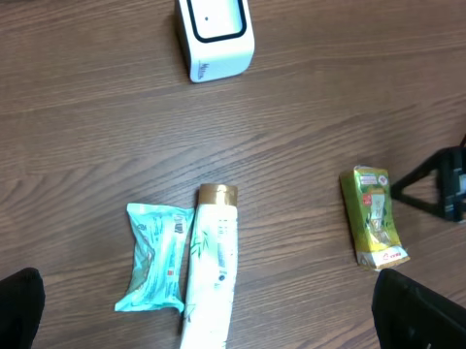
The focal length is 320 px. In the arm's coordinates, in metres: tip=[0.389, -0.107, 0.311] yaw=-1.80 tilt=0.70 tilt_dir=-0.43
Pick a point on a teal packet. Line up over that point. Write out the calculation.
Teal packet: at (159, 222)
Where the gripper would land: (162, 257)
Error right in the picture ≈ -0.004 m
Error up in the picture ≈ 0.040 m
Picture right, in the arm's axes = (cos(yaw), sin(yaw)) = (cos(-1.80), sin(-1.80)) = (-0.227, -0.974)
Picture up, in the arm's axes = (-sin(yaw), cos(yaw)) = (0.974, -0.227)
Move = error right · picture right + error up · picture up = -0.004 · (-0.227, -0.974) + 0.040 · (0.974, -0.227) = (0.040, -0.005) m
New position = tip + move = (0.389, -0.107) + (0.040, -0.005) = (0.429, -0.112) m
Length of the move = √(0.040² + (-0.005)²) = 0.040 m
Lined up before moving (within 0.02 m)? 0.040 ≥ 0.02, so no
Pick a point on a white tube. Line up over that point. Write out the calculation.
White tube: at (214, 238)
Where the gripper would land: (162, 257)
Error right in the picture ≈ 0.059 m
Error up in the picture ≈ 0.021 m
Picture right, in the arm's axes = (cos(yaw), sin(yaw)) = (cos(-1.80), sin(-1.80)) = (-0.227, -0.974)
Picture up, in the arm's axes = (-sin(yaw), cos(yaw)) = (0.974, -0.227)
Move = error right · picture right + error up · picture up = 0.059 · (-0.227, -0.974) + 0.021 · (0.974, -0.227) = (0.007, -0.062) m
New position = tip + move = (0.389, -0.107) + (0.007, -0.062) = (0.396, -0.169) m
Length of the move = √(0.007² + (-0.062)²) = 0.062 m
Lined up before moving (within 0.02 m)? 0.062 ≥ 0.02, so no
